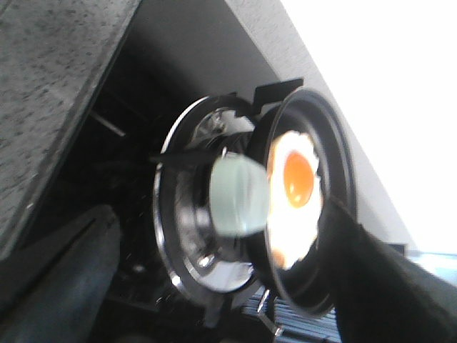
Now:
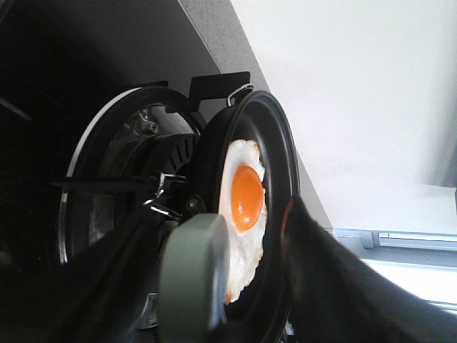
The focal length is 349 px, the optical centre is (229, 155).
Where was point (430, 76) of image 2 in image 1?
out of view
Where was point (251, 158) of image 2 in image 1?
[302, 148]
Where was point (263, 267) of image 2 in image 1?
[320, 249]
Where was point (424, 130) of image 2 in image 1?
out of view
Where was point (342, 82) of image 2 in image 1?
[410, 88]
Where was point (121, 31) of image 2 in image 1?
[198, 54]
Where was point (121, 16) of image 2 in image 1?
[198, 43]
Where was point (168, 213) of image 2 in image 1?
hidden
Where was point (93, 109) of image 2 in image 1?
[178, 112]
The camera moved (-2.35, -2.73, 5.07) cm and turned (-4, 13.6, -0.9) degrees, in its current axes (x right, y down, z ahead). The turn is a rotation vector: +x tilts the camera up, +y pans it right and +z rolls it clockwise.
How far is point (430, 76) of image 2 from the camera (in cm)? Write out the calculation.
Match in image 1: out of view, so can't triangulate
Depth: about 46.6 cm
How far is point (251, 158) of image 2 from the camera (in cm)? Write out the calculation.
Match in image 1: (302, 148)
Lens distortion: small
Corrected for the turn = (302, 148) rotated by (4, -13.6, 0.9) degrees = (218, 124)
Disparity in y = 124 - 158 = -34 px
Pixels from centre = 124 - 155 = -31 px
Depth = (focal length * move down - pixels from centre * move ahead) / disparity = (349 * (-2.73) - (-31) * 5.07) / (-34) = (-952.77 - (-157.17)) / (-34) = -795.6 / (-34) = 23.4 cm
